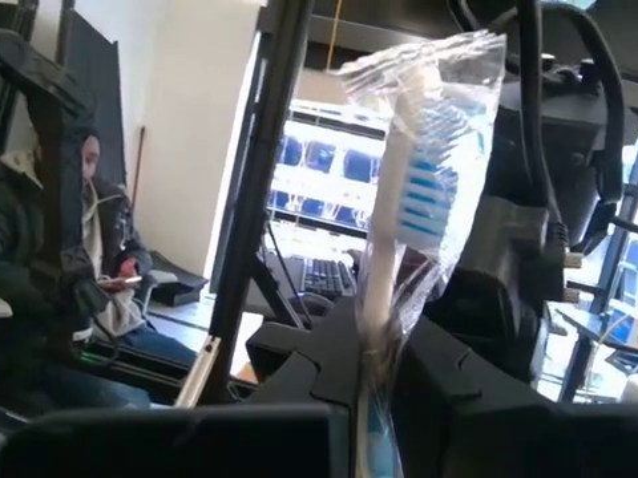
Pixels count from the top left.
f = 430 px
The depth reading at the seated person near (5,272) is 1.1 m.
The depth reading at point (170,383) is 0.6 m.
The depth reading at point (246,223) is 0.6 m.
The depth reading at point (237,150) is 3.5 m.
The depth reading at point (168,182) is 3.6 m.
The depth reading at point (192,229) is 3.6 m.
